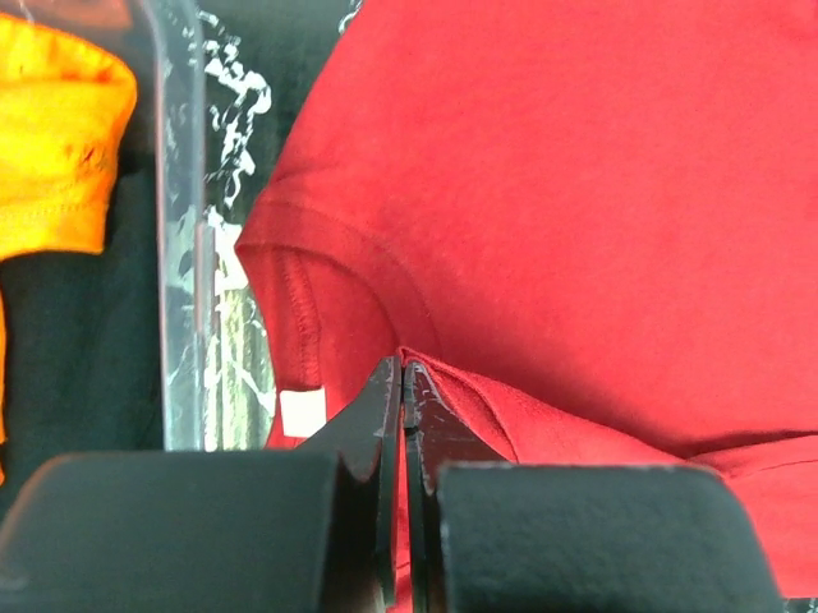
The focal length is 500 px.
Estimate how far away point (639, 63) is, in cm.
25.0
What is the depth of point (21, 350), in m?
0.204
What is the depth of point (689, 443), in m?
0.296
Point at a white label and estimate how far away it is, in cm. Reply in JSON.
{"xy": [303, 411], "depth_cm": 24.5}
